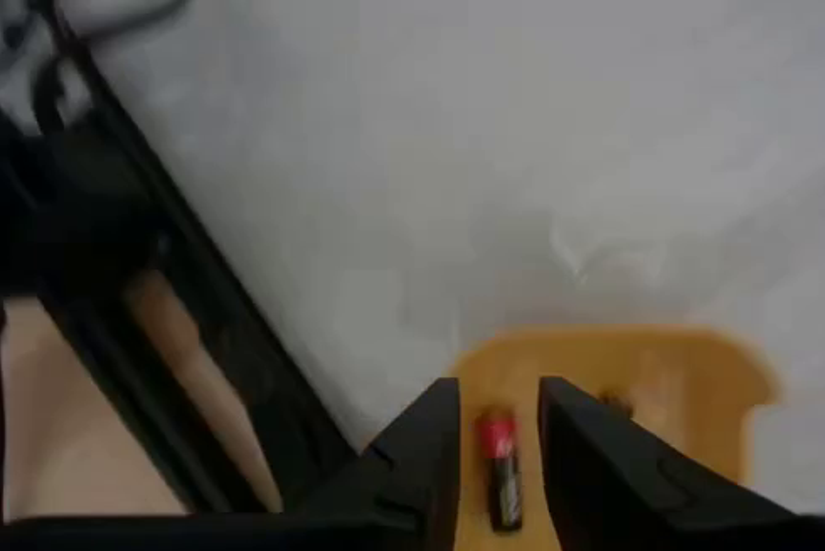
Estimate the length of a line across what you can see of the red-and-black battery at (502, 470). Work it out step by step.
Actual size ≈ 5.1 cm
Endpoints: (494, 406), (511, 532)
Size in pixels = √((511 - 494)² + (532 - 406)²) = 127 px
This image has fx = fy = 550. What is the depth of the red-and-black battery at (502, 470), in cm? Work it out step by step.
Distance = focal length · actual size / size in pixels = 550 · 5.1 / 127 = 22.1 cm
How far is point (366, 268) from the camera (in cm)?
23.3
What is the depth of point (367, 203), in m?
0.229
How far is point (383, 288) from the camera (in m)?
0.233
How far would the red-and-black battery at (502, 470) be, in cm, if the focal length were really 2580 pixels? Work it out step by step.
Distance = focal length · actual size / size in pixels = 2580 · 5.1 / 127 = 103.6 cm
